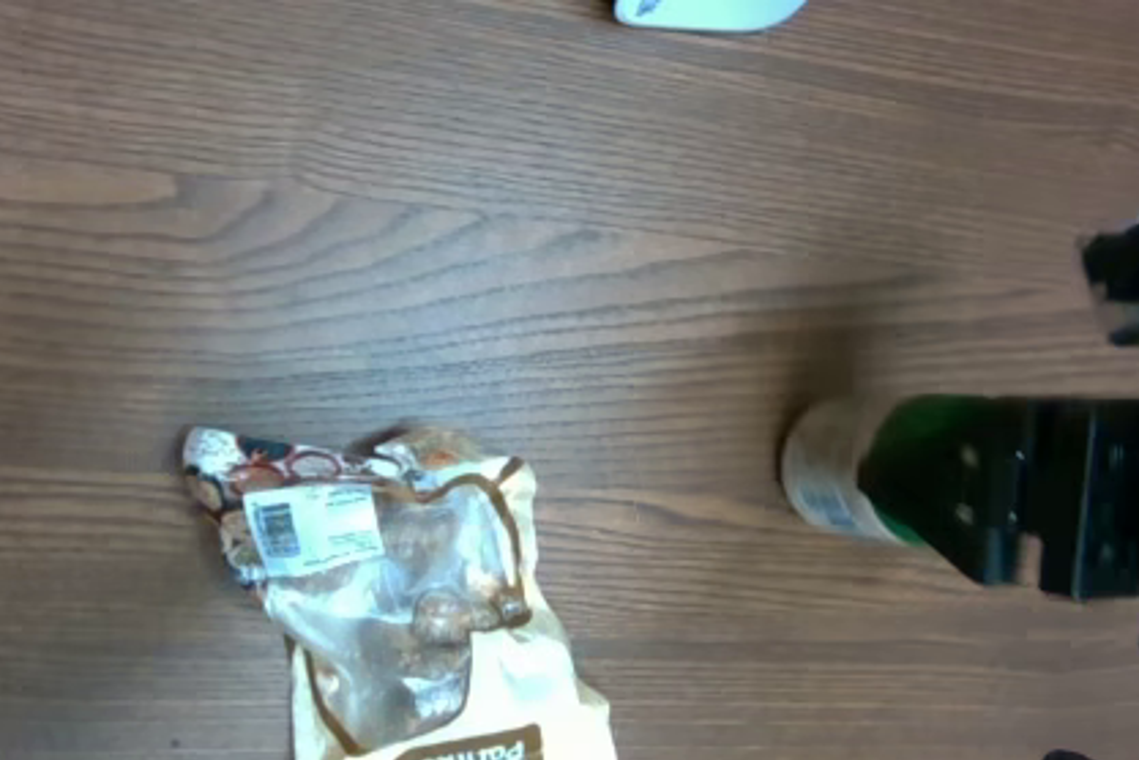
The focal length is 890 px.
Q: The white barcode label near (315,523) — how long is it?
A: around 0.048m
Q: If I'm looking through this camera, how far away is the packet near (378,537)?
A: around 0.354m
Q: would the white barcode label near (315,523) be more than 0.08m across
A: nope
